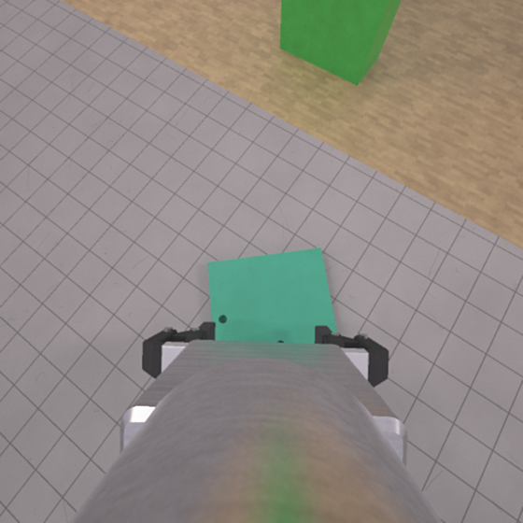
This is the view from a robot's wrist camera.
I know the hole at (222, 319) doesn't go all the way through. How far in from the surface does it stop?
approximately 0.6cm
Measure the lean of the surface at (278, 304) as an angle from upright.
approximately 90°
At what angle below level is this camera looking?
approximately 76°
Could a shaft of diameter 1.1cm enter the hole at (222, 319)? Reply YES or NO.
NO
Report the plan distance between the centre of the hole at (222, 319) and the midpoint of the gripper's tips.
approximately 3.3cm
